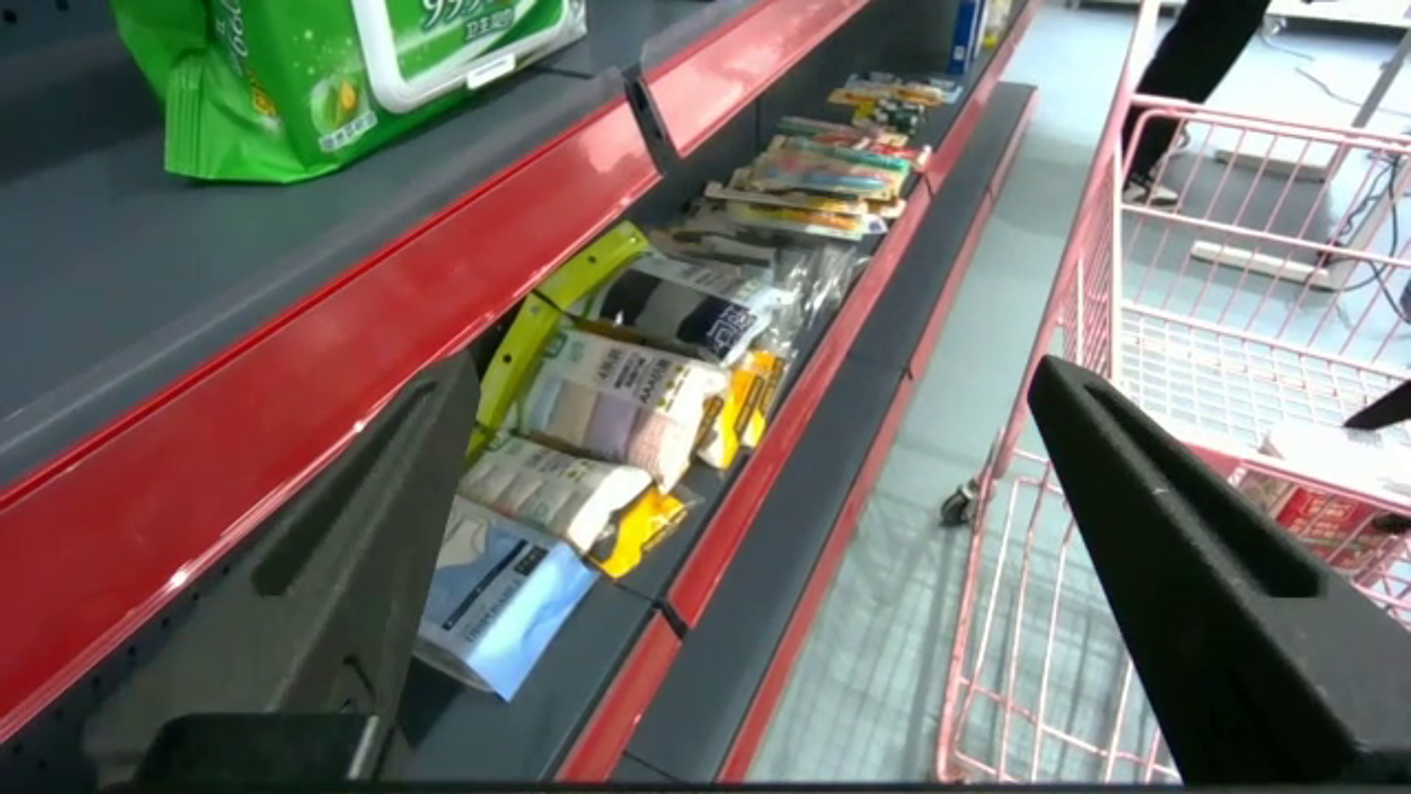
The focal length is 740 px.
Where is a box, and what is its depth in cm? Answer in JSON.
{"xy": [512, 581], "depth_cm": 57.4}
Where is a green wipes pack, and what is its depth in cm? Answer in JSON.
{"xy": [296, 80], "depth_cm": 23.8}
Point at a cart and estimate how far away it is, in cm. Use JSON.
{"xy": [1226, 305], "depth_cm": 171.0}
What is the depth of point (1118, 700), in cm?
106.1
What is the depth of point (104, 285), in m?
0.210
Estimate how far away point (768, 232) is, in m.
0.973
